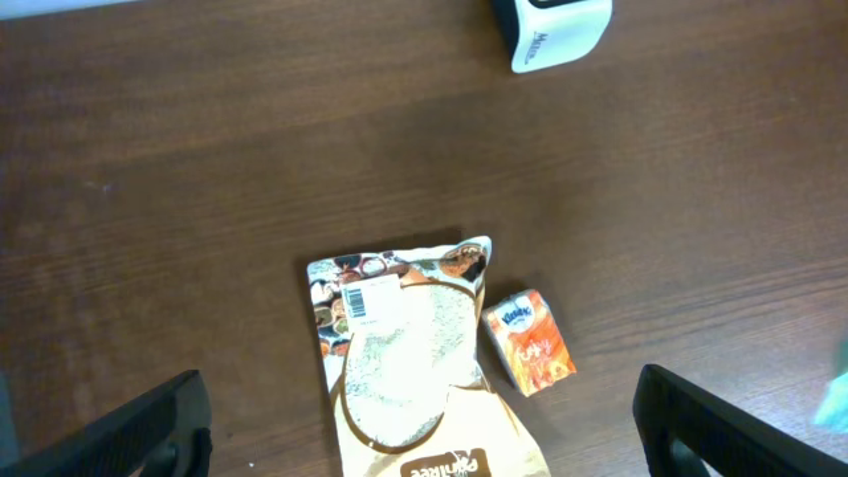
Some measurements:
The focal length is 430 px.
Centering the tool tip on the snack bag located at (520, 322) calls for a sideways translation of 7.8 cm to the right.
The approach-axis offset between the TCP and the snack bag located at (520, 322) is 21.4 cm.
